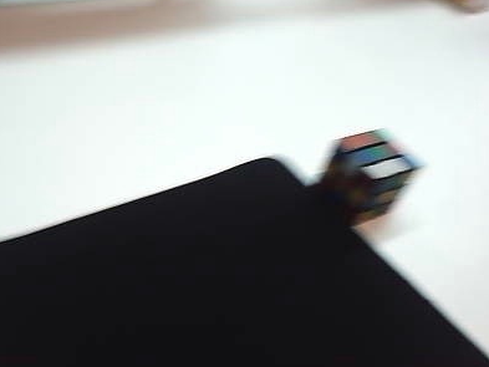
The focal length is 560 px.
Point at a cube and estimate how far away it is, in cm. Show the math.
Position in the image: (371, 173)
Endpoints: (334, 146), (395, 201)
Span in the image = √((395 - 334)² + (201 - 146)²) = 82 px
True span ≈ 7.6 cm
Distance = focal length · true span / span in the image = 560 · 7.6 / 82 = 51.9 cm
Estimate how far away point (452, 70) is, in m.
0.80
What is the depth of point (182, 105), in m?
0.60
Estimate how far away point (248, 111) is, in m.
0.62
